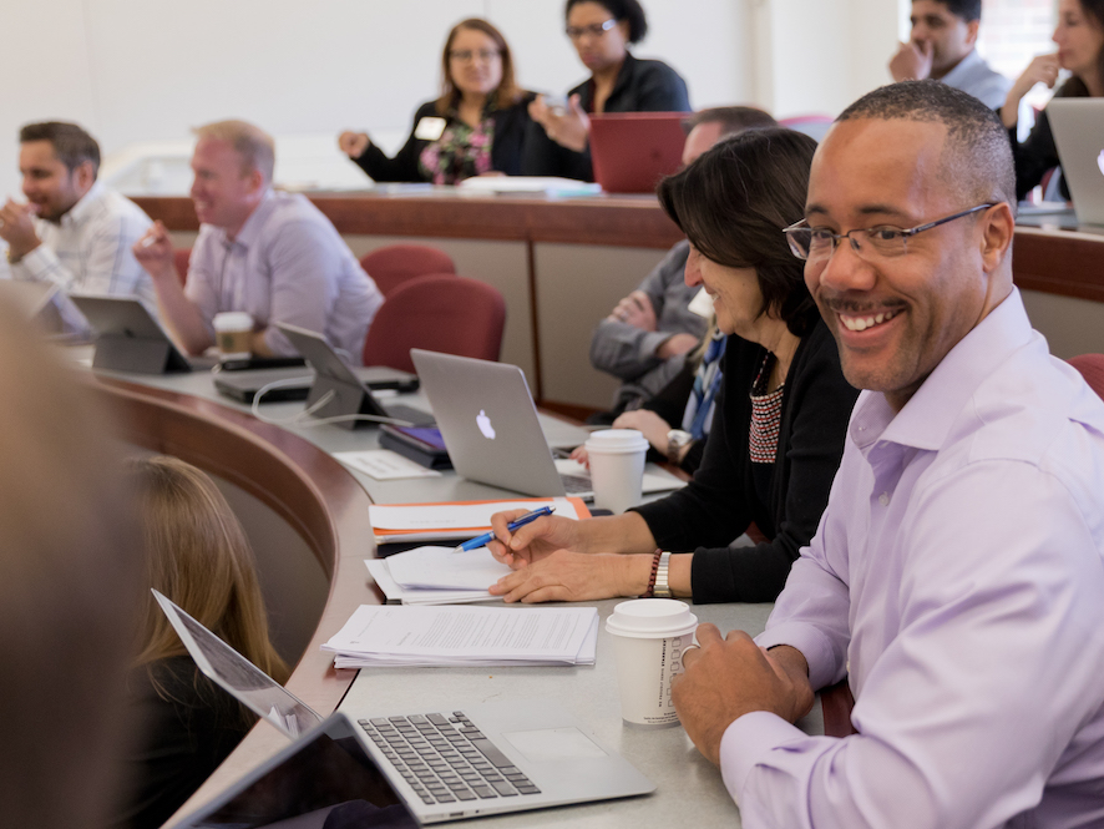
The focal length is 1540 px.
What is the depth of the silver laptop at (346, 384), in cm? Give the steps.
Endpoints: (280, 323), (422, 424)
Physical span ≈ 39.0 cm
Span in the image = √((422 − 280)² + (424 − 323)²) = 174 px
Depth = focal length × physical span ÷ span in the image = 1540 × 39.0 ÷ 174 = 345.2 cm
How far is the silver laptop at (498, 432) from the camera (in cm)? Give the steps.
Endpoints: (412, 350), (563, 492)
Physical span ≈ 36.2 cm
Span in the image = √((563 − 412)² + (492 − 350)²) = 207 px
Depth = focal length × physical span ÷ span in the image = 1540 × 36.2 ÷ 207 = 269.3 cm
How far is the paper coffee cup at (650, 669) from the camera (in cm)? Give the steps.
Endpoints: (650, 598), (650, 724)
Physical span ≈ 12.9 cm
Span in the image = 724 − 598 = 126 px
Depth = focal length × physical span ÷ span in the image = 1540 × 12.9 ÷ 126 = 157.7 cm
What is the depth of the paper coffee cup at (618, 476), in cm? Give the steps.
Endpoints: (615, 428), (615, 514)
Physical span ≈ 14.3 cm
Span in the image = 514 − 428 = 86 px
Depth = focal length × physical span ÷ span in the image = 1540 × 14.3 ÷ 86 = 256.1 cm
